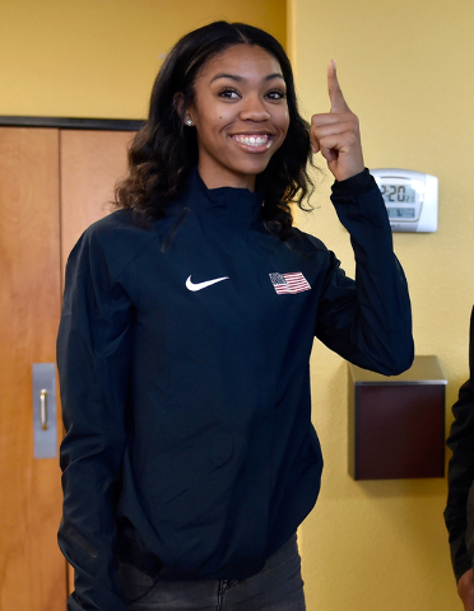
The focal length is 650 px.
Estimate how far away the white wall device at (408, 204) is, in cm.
197.9
